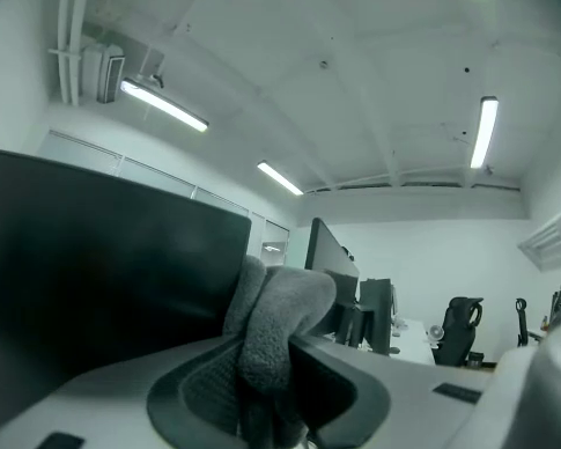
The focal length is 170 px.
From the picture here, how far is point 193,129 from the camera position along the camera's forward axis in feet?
8.90

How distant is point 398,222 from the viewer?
3.27 meters

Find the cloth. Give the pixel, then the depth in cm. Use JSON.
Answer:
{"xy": [277, 310], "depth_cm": 9.1}

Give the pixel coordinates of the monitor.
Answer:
[43, 267]

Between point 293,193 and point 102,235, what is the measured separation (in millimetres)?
4795

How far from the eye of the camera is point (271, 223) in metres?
4.04

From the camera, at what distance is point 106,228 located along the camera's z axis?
0.06 m

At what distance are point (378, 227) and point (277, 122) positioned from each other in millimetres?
2793

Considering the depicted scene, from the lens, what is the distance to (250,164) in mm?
3650

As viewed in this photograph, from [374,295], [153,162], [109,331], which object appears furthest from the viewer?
[153,162]

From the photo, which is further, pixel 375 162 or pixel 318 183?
pixel 318 183

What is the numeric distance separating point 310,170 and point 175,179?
2.91 metres

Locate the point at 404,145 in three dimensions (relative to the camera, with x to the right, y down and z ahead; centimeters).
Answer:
(209.3, -139.1, 261.1)

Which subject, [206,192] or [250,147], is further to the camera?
[250,147]

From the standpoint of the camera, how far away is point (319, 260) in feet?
0.65

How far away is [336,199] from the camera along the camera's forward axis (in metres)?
4.33

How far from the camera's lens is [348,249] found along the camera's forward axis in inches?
144.15

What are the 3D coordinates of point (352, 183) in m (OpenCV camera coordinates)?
(1.625, -0.954, 3.894)

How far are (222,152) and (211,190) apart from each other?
32.12 inches
